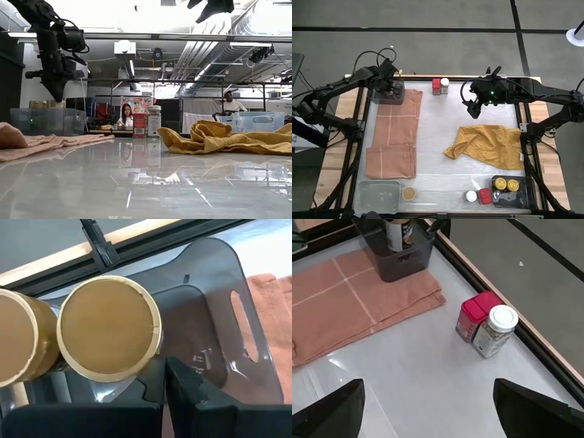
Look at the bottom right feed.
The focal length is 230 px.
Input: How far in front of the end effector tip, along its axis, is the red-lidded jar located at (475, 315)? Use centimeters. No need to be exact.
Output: 29 centimeters
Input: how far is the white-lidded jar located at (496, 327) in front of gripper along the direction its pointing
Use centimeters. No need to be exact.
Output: 26 centimeters
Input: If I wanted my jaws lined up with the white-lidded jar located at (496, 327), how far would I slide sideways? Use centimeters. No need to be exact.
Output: right 12 centimeters
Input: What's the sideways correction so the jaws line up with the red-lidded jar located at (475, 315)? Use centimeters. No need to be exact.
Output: right 10 centimeters
